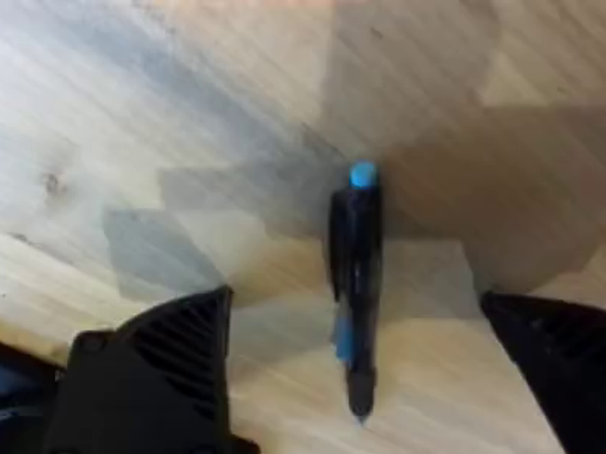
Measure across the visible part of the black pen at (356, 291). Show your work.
True size ~ 1.6 cm
Endpoints: (332, 291), (380, 291)
Apparent size = 380 - 332 = 48 px
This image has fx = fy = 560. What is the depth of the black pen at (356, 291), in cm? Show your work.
Distance = focal length * true size / apparent size = 560 * 1.6 / 48 = 18.7 cm
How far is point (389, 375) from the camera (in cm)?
23.4
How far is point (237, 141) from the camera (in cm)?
15.7
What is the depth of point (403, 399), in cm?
24.6
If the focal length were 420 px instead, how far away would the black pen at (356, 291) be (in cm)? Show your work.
Distance = focal length * true size / apparent size = 420 * 1.6 / 48 = 14.0 cm
